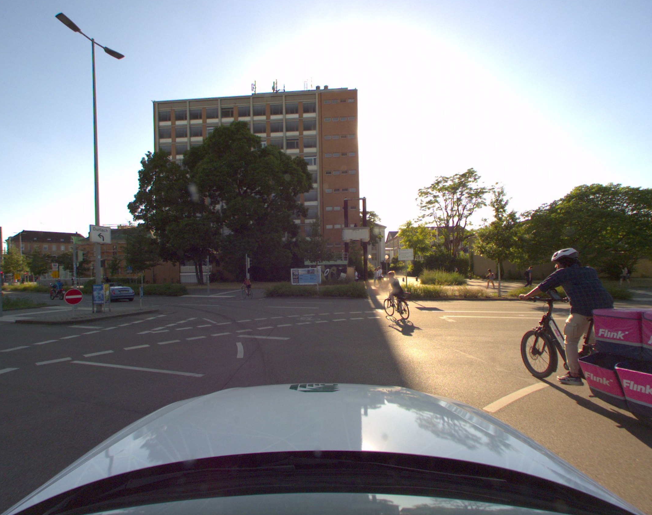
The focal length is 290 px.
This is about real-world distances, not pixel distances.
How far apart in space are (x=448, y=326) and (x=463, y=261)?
44.6 m

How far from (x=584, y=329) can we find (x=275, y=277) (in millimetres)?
42342

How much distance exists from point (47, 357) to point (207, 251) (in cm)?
2809

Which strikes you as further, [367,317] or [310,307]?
[310,307]

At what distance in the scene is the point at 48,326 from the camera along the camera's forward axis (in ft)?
32.5

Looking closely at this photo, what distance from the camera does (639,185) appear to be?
21957 millimetres

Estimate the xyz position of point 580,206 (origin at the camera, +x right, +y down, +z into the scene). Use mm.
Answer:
(18471, -3609, 22872)

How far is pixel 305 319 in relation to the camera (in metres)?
10.7

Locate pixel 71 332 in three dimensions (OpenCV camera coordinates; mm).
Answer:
(-8006, 2315, 8690)

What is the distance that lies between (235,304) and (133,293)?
8.81 meters

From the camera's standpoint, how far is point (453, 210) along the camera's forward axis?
47.5 m

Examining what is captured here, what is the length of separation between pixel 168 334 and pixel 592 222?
89.0 ft

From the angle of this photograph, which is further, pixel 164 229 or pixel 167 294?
pixel 164 229

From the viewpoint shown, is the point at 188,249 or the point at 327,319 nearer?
the point at 327,319

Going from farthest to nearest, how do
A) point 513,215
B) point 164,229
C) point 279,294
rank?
point 164,229
point 279,294
point 513,215

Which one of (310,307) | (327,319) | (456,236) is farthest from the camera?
(456,236)

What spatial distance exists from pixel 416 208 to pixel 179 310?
4583cm

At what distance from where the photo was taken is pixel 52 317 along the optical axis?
36.3ft

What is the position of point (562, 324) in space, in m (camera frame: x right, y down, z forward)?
(3.11, 0.89, 4.05)

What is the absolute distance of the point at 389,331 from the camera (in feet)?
26.5

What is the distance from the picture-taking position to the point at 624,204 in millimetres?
22006

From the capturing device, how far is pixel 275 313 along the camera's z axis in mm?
12542

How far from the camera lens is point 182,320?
1077 centimetres
